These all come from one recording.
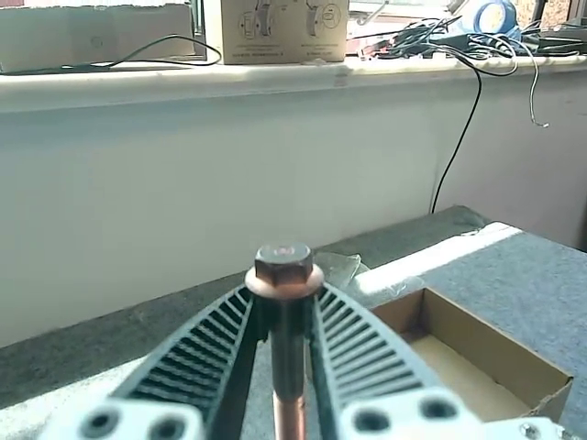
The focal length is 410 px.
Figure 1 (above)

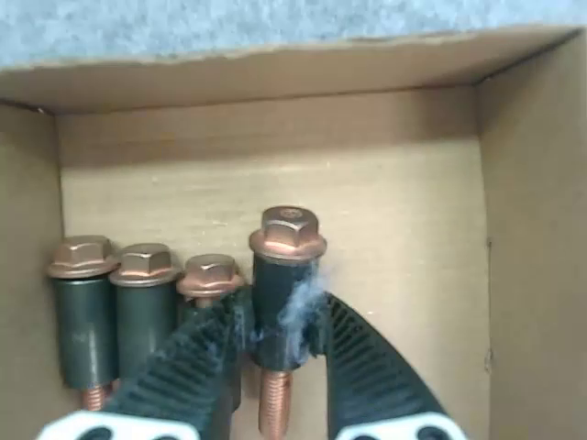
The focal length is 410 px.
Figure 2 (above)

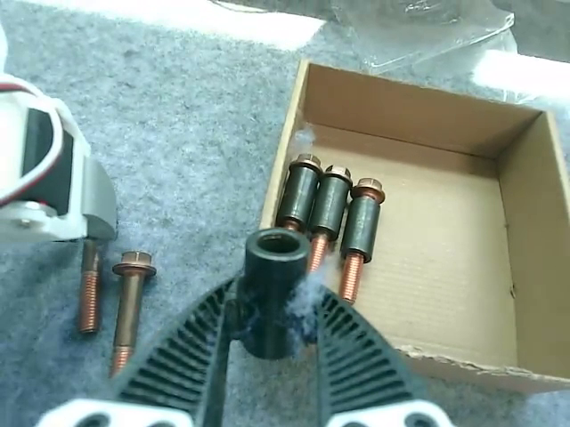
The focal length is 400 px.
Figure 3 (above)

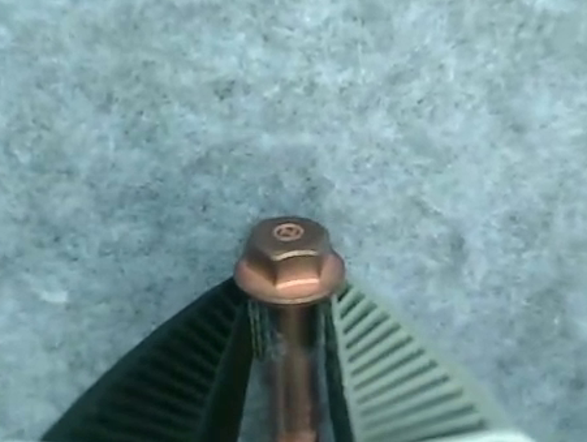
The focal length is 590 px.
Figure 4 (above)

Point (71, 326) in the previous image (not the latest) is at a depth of 19.4 centimeters.
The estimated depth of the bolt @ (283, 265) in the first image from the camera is 10.2 centimeters.
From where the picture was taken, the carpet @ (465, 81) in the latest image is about 10.5 centimeters away.
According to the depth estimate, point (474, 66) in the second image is 11.3 centimeters from the camera.
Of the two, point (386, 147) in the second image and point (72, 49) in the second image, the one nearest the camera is point (72, 49) in the second image.
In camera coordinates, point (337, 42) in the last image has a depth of 10.2 centimeters.
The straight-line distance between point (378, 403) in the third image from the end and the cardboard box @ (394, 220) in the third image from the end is 7.4 centimeters.
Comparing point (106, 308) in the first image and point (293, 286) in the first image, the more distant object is point (106, 308) in the first image.
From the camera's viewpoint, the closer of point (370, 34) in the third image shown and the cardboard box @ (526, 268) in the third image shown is the cardboard box @ (526, 268) in the third image shown.
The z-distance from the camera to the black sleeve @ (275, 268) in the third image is 10.7 centimeters.
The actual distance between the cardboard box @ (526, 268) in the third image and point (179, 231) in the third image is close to 19.5 centimeters.
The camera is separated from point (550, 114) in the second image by 10.4 centimeters.
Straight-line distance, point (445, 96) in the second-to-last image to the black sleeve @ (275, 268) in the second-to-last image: 18.3 centimeters.
